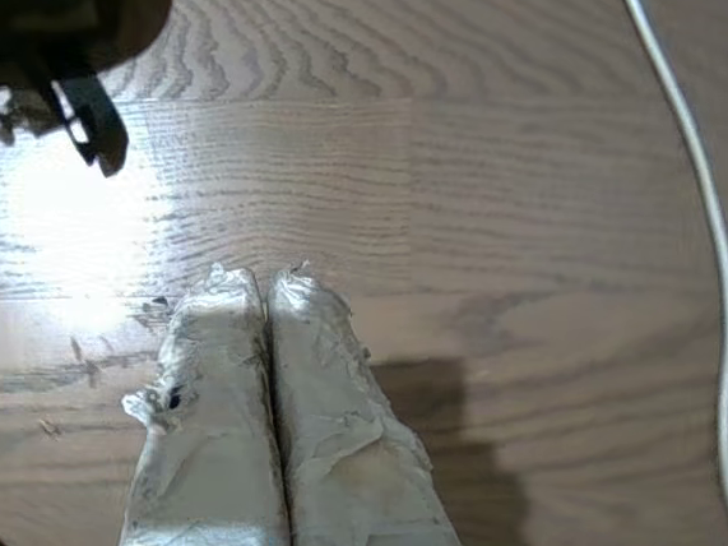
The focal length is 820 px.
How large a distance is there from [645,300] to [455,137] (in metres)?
0.165

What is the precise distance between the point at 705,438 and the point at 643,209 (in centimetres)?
15.8

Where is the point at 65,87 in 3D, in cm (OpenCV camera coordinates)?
(-19.4, -12.2, 52.4)

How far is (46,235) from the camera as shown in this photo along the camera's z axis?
52.5 centimetres

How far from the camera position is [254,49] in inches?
21.80

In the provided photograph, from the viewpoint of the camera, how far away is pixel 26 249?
1.714ft

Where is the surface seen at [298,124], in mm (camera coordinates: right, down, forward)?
(-45, -97, 557)

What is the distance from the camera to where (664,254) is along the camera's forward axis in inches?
23.34

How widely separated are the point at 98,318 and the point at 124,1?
21.0 cm

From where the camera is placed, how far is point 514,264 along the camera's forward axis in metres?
0.577

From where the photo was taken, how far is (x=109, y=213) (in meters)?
0.533

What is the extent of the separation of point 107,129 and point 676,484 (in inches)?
17.59

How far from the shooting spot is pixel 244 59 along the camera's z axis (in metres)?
0.552

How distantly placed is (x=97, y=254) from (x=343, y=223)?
16.5cm

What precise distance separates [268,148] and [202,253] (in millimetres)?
81

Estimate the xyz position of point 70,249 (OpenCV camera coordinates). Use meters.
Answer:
(-0.194, -0.017, 0.528)

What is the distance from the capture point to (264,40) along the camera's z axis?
1.820 feet

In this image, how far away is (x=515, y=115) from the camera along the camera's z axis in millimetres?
580
